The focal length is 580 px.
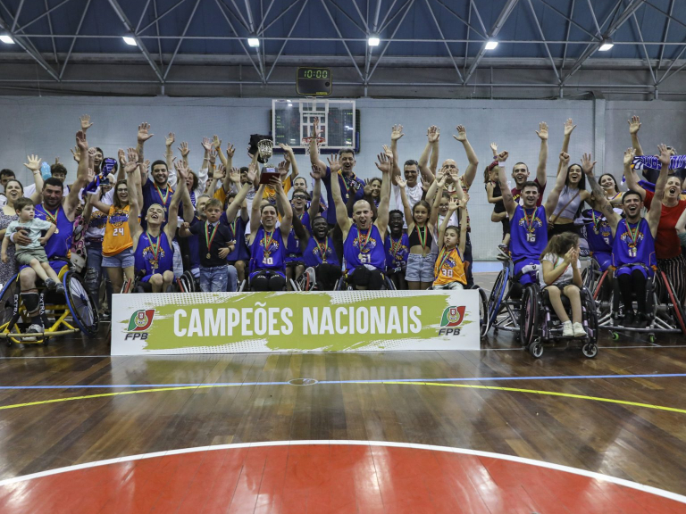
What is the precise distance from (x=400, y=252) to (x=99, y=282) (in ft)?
10.6

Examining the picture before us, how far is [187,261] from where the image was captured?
608 centimetres

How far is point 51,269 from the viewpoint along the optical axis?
519 centimetres

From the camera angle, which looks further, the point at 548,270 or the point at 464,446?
the point at 548,270

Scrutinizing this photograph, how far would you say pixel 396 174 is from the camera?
636 centimetres

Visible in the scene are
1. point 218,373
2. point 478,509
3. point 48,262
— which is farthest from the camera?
point 48,262

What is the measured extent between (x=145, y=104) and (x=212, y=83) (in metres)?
1.85

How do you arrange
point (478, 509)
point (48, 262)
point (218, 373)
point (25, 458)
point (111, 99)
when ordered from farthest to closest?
1. point (111, 99)
2. point (48, 262)
3. point (218, 373)
4. point (25, 458)
5. point (478, 509)

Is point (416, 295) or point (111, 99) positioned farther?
point (111, 99)

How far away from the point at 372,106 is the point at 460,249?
10816 mm

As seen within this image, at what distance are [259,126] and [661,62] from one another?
11.0 m

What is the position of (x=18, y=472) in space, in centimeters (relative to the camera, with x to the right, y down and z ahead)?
(-134, 89, 237)

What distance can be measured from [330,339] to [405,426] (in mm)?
1944

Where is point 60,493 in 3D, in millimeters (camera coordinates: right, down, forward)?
(-1065, 890, 2166)

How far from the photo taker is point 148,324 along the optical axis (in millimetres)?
4742

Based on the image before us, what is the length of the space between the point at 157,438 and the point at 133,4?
44.4 feet

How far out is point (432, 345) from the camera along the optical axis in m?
4.86

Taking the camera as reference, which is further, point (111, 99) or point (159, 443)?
point (111, 99)

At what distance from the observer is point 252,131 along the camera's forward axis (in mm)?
15289

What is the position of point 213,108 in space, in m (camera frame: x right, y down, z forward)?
(-3.43, -3.96, 15.30)

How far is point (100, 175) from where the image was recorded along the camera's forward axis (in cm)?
640

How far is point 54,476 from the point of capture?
2.32 metres

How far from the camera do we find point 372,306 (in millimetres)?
4820
